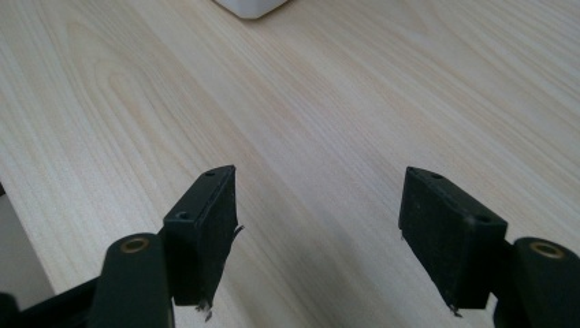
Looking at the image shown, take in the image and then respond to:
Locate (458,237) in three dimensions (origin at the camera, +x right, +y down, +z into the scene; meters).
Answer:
(0.041, 0.017, 0.071)

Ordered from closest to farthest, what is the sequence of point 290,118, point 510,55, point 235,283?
1. point 235,283
2. point 290,118
3. point 510,55

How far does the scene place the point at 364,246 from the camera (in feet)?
0.437

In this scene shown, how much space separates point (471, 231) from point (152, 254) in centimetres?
7.1

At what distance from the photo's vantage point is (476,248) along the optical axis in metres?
0.068

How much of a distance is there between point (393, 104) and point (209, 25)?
0.120 meters

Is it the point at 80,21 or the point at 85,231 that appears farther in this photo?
the point at 80,21

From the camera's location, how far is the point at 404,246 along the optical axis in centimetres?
13.4

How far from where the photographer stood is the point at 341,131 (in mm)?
156

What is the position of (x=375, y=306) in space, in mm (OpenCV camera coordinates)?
(36, 59, 124)

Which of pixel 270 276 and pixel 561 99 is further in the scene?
pixel 561 99

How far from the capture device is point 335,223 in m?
0.137

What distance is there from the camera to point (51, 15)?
7.18 inches

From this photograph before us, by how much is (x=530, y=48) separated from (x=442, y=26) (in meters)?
0.055

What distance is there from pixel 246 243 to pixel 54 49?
0.162 meters

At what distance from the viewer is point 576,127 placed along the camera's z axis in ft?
0.531

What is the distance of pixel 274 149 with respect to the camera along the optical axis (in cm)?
15.0

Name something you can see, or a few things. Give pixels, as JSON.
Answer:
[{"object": "white box", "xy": [249, 6]}]
